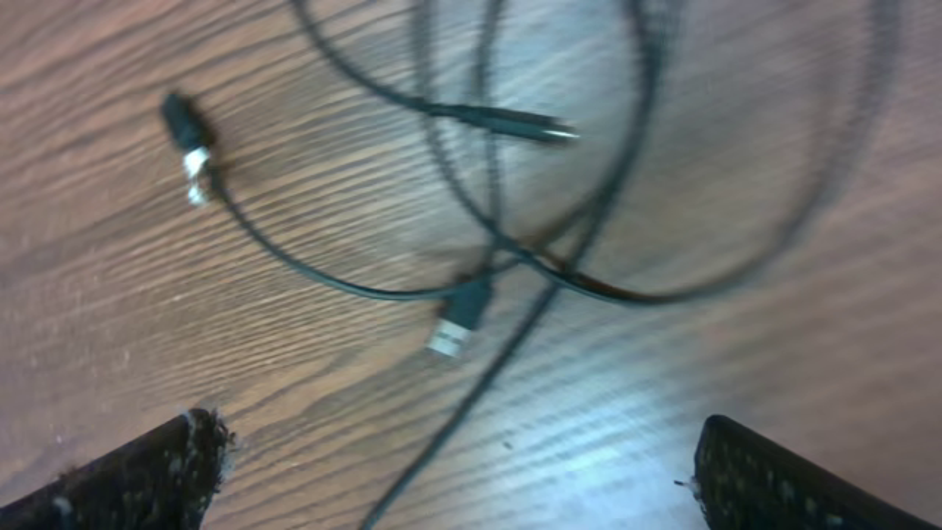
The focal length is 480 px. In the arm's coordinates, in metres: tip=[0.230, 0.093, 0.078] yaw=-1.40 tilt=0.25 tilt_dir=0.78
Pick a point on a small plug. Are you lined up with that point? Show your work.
Small plug: at (459, 321)
Spot straight below the gripper: (503, 300)
Offset right in the picture ≈ -0.014 m
Offset up in the picture ≈ -0.006 m
Picture right, in the arm's axes = (cos(yaw), sin(yaw)) = (cos(-1.40), sin(-1.40)) = (0.170, -0.985)
Picture up, in the arm's axes = (-sin(yaw), cos(yaw)) = (0.985, 0.170)
Move = offset right × picture right + offset up × picture up = -0.014 × (0.170, -0.985) + (-0.006) × (0.985, 0.170) = (-0.008, 0.013) m
Target = tip + move = (0.230, 0.093) + (-0.008, 0.013) = (0.222, 0.106) m
Length of the move = √((-0.008)² + 0.013²) = 0.015 m
Lined up (within 0.02 m)? 0.015 < 0.02, so yes
